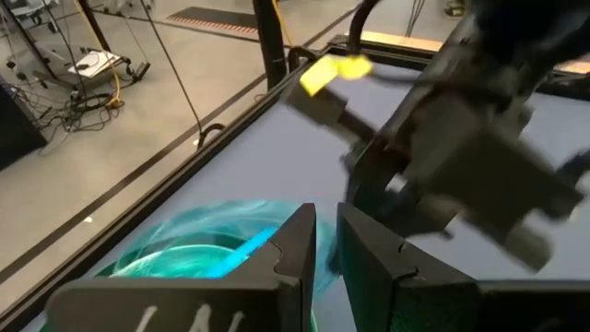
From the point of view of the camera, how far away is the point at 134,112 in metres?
2.252

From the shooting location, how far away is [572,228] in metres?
0.360

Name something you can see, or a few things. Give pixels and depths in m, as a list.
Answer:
- yellow tag [324,75]: 0.173 m

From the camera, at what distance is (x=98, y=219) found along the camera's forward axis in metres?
1.527

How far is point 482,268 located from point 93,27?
3346 mm

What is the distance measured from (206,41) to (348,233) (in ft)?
11.439

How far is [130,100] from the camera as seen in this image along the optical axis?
2378 mm

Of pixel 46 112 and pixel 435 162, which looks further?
pixel 46 112

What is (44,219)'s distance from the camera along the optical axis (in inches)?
61.08

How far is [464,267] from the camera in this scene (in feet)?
1.094

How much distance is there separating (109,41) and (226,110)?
7.101 feet

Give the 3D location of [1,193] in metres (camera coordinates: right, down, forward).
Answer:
(-1.714, 0.139, 1.712)

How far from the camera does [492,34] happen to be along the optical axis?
0.151 metres

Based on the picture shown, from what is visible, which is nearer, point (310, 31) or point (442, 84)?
point (442, 84)

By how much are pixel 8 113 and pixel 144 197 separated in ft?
6.963

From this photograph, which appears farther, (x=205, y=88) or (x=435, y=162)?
(x=205, y=88)

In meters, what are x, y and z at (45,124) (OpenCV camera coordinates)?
(-1.862, -0.333, 2.183)

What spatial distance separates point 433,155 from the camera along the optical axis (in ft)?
0.467
